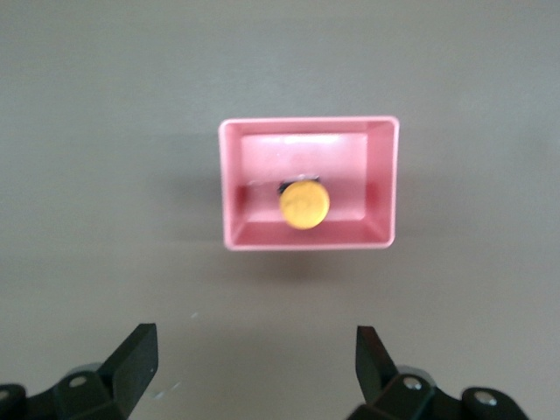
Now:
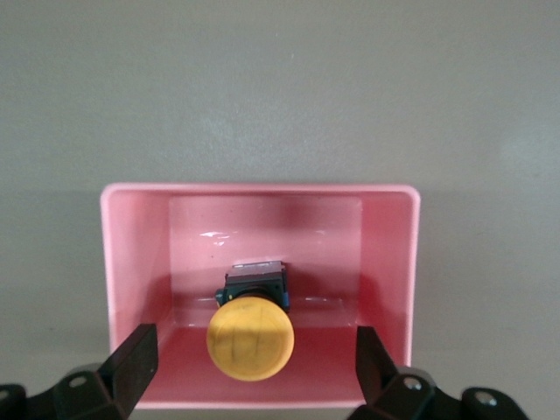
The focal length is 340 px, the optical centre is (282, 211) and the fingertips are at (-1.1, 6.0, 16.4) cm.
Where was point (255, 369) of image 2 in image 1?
[306, 220]
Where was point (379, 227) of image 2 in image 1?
[376, 150]
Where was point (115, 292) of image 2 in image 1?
[227, 185]
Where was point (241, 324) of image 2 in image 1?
[299, 194]
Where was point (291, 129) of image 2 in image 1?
[320, 88]
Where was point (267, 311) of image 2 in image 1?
[313, 187]
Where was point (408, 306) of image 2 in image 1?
[392, 195]
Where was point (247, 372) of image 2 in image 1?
[302, 222]
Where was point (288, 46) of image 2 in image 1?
[317, 34]
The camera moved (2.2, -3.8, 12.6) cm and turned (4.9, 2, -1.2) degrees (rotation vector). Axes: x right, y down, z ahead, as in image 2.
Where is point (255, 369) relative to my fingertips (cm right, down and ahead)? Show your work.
In image 1: (306, 220)
Lens distortion: small
Corrected for the turn = (306, 220) rotated by (-4.9, -2, 1.2) degrees = (294, 250)
Shift in y = 250 − 369 = -119 px
Pixels from centre = 250 − 211 = 39 px
Depth = (focal length × move down − pixels from centre × move ahead) / shift = (340 × (-3.8) − 39 × 12.6) / (-119) = (-1292 − 491.4) / (-119) = -1783.4 / (-119) = 15.0 cm
Right of the camera = (x − centre x) × depth / focal length = (255 − 282) × 15.0 / 340 = -1.2 cm
Down from the camera = (y − centre y) × depth / focal length = (369 − 211) × 15.0 / 340 = 7.0 cm
From the fingertips = (right, down, depth) − fingertips = (-1.2, 7.0, 15.0) − (-1.1, 6.0, 16.4) = (-0.1, 1.0, -1.4) cm
Would the fingertips close on that exact spot? yes
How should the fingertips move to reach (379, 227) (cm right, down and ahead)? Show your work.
In image 1: (376, 150)
Lens distortion: small
Corrected for the turn = (376, 150) rotated by (-4.9, -2, 1.2) degrees = (363, 182)
Shift in y = 182 − 227 = -45 px
Pixels from centre = 182 − 211 = -29 px
Depth = (focal length × move down − pixels from centre × move ahead) / shift = (340 × (-3.8) − (-29) × 12.6) / (-45) = (-1292 − (-365.4)) / (-45) = -926.6 / (-45) = 20.6 cm
Right of the camera = (x − centre x) × depth / focal length = (379 − 282) × 20.6 / 340 = 5.9 cm
Down from the camera = (y − centre y) × depth / focal length = (227 − 211) × 20.6 / 340 = 1.0 cm
From the fingertips = (right, down, depth) − fingertips = (5.9, 1.0, 20.6) − (-1.1, 6.0, 16.4) = (7.0, -5.0, 4.2) cm
Would the fingertips close on that exact spot? no
